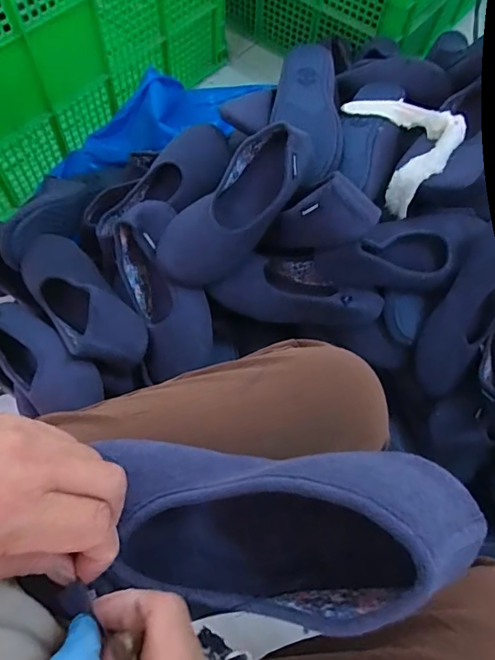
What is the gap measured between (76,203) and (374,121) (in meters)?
0.46

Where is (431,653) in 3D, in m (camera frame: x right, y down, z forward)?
(0.104, 0.183, 0.271)

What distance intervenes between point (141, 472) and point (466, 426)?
50.4 cm

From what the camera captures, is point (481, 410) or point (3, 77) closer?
point (481, 410)

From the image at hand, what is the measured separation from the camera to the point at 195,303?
2.001 ft

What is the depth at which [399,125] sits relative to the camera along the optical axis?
682 mm

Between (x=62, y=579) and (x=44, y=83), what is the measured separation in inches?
33.66

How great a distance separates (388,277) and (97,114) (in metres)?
0.75

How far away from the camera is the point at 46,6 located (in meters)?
0.76

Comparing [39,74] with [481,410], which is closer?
[481,410]

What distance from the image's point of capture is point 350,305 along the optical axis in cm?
60.9

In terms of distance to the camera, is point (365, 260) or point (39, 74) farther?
point (39, 74)

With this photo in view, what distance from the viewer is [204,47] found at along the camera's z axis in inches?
44.06

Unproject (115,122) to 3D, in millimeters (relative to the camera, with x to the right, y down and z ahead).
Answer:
(-278, -437, 1007)

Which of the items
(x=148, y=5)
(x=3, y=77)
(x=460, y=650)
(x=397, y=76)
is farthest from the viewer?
(x=148, y=5)

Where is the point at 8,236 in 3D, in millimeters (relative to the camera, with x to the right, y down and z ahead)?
(-345, -135, 690)

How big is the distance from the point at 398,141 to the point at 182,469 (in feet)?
1.96

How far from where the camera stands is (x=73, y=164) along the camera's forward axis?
95.5cm

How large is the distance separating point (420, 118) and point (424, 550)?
623 mm

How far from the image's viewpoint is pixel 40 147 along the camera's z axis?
0.99 meters

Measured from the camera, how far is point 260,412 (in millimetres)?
315

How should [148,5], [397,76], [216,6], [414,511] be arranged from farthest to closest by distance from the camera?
[216,6], [148,5], [397,76], [414,511]

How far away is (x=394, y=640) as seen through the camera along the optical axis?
0.29 metres
